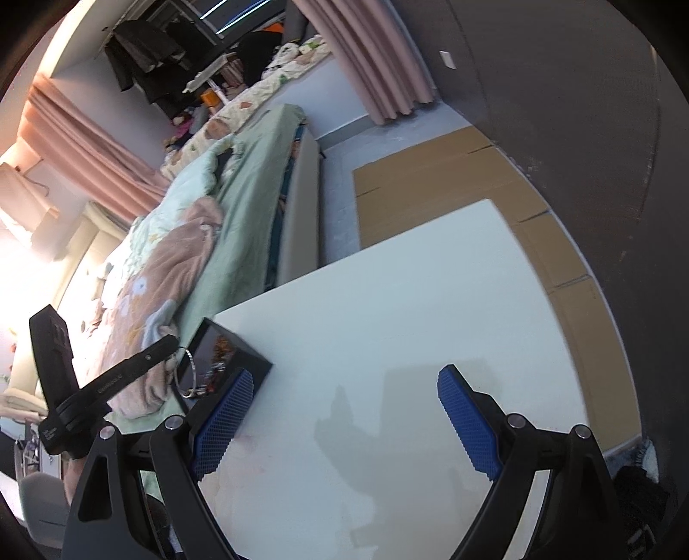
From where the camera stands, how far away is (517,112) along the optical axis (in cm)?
54.0

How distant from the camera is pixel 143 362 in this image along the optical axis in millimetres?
187

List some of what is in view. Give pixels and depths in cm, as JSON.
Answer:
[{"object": "white table", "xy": [409, 328], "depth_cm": 23.8}]

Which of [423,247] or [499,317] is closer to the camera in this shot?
[499,317]

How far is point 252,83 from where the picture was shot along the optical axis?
50.05 inches

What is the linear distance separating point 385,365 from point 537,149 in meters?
0.807

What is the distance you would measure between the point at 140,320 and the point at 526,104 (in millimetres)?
1126

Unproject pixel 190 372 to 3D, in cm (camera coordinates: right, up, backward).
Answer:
(-21.7, -10.8, -31.7)

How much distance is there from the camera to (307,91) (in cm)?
122.7

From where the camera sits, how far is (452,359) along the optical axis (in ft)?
0.665

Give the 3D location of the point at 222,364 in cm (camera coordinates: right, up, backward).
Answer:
(-15.4, -8.7, -30.2)

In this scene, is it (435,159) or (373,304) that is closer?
(373,304)

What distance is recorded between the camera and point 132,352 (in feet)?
1.328

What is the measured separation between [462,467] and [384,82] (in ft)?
5.297

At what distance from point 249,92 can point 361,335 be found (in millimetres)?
1689

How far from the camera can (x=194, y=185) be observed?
748mm

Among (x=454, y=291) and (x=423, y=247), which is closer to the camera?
(x=454, y=291)

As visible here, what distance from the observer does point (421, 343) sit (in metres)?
0.225
